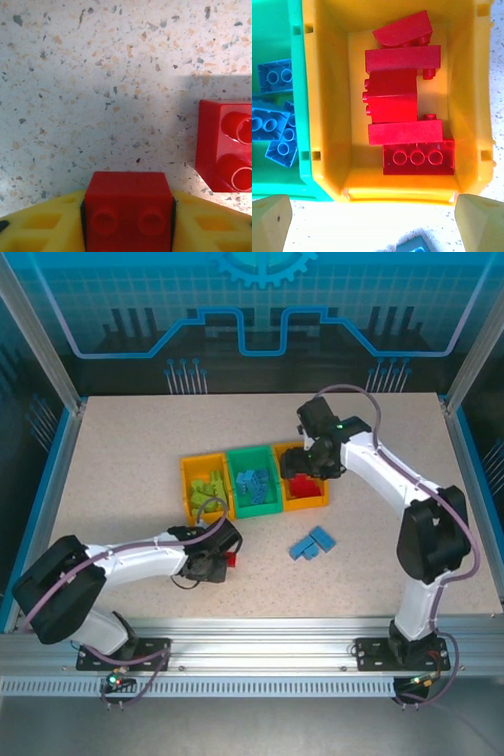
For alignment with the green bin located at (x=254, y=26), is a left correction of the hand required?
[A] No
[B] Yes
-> B
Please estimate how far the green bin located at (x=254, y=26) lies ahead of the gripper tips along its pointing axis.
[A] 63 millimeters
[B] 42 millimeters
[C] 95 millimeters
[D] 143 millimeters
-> D
